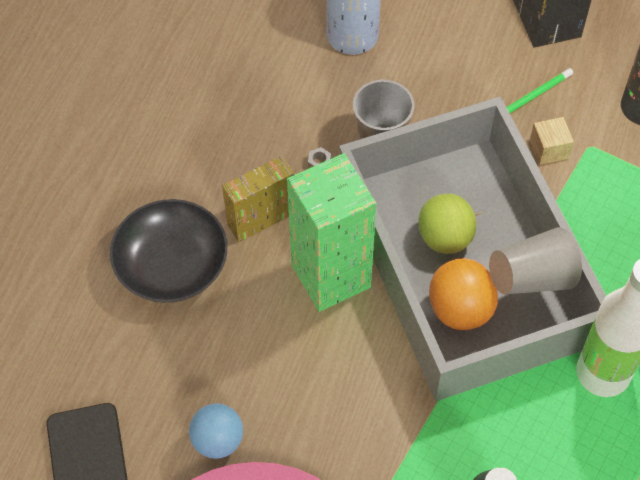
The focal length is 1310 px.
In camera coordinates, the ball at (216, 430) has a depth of 1.34 metres.
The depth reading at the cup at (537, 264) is 1.37 metres.
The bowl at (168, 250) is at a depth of 1.50 metres.
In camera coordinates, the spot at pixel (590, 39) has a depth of 1.65 metres.
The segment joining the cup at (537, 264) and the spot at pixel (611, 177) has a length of 0.24 metres.
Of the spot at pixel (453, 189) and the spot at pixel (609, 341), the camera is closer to the spot at pixel (609, 341).
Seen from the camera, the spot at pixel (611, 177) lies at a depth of 1.55 metres.
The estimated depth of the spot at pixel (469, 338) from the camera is 1.44 metres.
